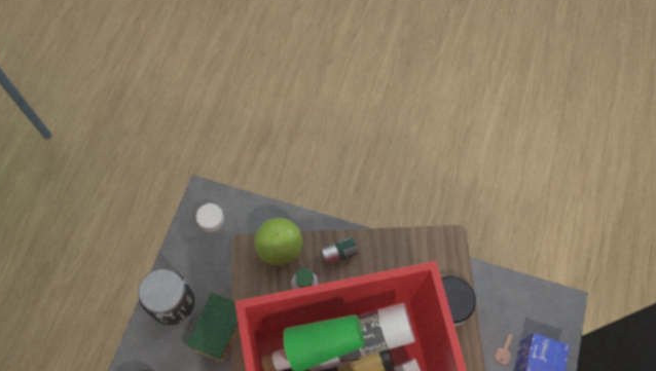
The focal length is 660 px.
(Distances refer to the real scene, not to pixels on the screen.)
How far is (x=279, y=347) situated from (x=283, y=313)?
12.4cm

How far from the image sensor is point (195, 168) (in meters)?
2.117

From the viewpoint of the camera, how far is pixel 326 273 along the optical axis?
3.891 ft

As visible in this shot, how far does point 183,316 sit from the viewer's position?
3.668 ft

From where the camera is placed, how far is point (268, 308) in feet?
3.211

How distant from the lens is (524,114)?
2233mm

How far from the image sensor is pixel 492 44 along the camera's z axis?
7.676ft

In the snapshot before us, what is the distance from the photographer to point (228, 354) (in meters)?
1.129

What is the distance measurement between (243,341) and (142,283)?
0.244 meters

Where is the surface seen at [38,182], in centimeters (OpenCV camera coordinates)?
(-89.6, -0.9, 208.1)

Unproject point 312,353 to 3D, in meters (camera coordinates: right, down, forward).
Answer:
(-0.022, 0.234, 0.918)

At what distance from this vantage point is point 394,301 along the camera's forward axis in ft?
3.725

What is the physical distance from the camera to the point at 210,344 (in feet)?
3.620

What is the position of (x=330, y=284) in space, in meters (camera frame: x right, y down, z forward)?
(0.004, 0.144, 0.954)
